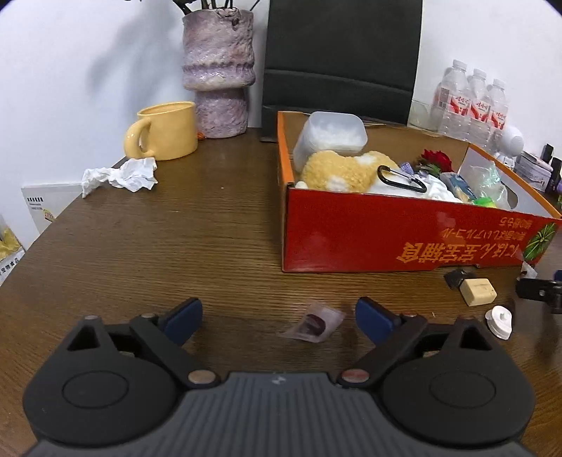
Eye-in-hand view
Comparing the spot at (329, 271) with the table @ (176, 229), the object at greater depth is the table @ (176, 229).
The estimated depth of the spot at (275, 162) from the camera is 14.2 inches.
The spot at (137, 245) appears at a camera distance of 8.3 inches.
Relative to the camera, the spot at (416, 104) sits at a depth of 17.9 inches.
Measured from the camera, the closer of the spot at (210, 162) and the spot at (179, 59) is the spot at (210, 162).
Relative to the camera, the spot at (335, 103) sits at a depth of 15.4 inches.
